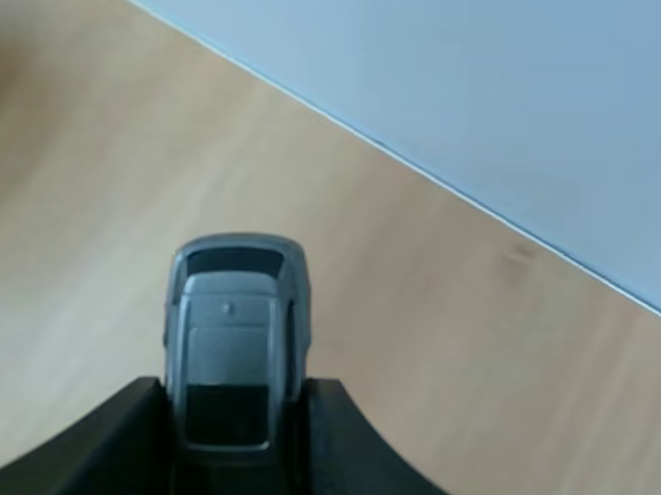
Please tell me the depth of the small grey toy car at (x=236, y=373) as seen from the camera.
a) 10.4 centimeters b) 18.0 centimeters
a
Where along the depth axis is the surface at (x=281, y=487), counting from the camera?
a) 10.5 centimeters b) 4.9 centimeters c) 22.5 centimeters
a
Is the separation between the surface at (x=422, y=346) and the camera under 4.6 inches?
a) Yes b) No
b
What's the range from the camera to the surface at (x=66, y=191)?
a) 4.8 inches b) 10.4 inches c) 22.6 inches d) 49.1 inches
b
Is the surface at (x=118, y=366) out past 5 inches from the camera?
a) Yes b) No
a
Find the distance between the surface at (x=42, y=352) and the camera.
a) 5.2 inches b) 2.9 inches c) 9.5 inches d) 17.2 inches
c
